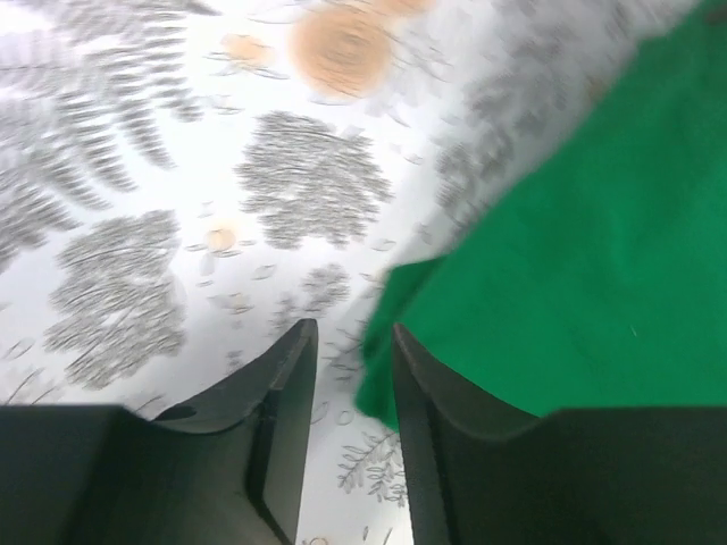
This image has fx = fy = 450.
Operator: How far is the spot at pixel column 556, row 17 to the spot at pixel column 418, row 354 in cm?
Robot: 18.5 centimetres.
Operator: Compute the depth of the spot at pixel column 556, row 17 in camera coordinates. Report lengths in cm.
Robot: 20.3 centimetres.
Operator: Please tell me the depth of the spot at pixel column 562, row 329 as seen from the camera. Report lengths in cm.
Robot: 18.0 centimetres.
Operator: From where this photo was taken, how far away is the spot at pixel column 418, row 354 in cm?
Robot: 10.8 centimetres.
